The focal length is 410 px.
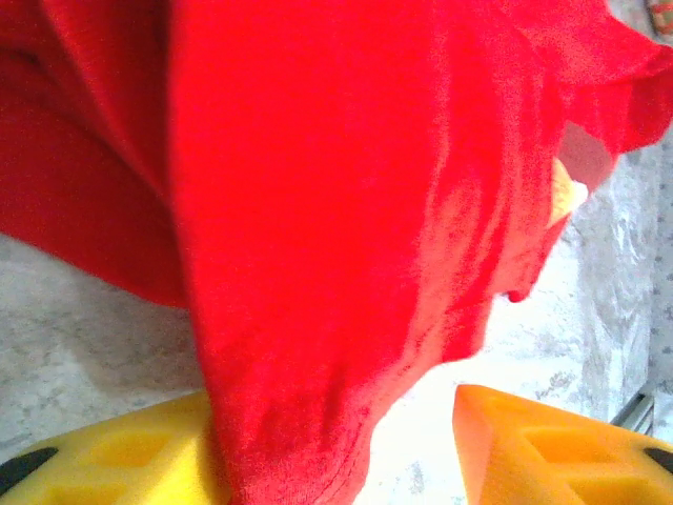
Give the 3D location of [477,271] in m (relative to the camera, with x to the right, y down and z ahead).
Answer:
(0.048, 0.007, 0.146)

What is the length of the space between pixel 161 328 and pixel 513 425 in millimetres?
79

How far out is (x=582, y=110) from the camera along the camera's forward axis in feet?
0.800

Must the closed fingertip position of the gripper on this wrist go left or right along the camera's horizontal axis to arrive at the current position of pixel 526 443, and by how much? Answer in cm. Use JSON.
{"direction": "right", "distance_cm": 2.8}

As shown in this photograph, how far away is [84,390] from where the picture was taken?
87 mm

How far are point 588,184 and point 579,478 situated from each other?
0.230m

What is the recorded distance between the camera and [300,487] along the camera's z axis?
88mm

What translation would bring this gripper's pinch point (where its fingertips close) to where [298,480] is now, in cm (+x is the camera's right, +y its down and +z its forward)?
(-1.1, 1.3, -0.6)

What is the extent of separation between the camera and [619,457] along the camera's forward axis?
61 mm

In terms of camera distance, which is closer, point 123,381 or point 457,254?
point 123,381

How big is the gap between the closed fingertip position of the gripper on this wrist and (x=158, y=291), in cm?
5.0

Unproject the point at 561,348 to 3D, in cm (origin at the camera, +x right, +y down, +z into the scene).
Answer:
(16.7, 7.3, 31.1)

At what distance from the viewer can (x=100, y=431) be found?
6.9 centimetres

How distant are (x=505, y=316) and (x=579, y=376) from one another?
0.175 m

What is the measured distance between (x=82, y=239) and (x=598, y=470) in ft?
0.324

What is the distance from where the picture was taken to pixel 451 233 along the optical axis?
0.128 m

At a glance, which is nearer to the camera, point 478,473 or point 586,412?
point 478,473

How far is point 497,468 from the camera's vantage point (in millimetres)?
69

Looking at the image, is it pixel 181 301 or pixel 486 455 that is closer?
pixel 486 455

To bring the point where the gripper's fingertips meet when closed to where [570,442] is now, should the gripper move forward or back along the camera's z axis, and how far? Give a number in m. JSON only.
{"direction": "back", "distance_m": 0.023}

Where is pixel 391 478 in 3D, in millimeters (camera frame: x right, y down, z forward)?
(20, 91, 166)

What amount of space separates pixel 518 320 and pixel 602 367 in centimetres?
22.7

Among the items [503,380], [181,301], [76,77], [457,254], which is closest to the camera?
[76,77]

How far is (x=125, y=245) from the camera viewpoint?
0.291 feet

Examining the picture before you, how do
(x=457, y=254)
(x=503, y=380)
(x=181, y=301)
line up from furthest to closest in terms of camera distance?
1. (x=503, y=380)
2. (x=457, y=254)
3. (x=181, y=301)

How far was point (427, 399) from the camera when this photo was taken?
0.182m

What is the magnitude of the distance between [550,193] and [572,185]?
53 mm
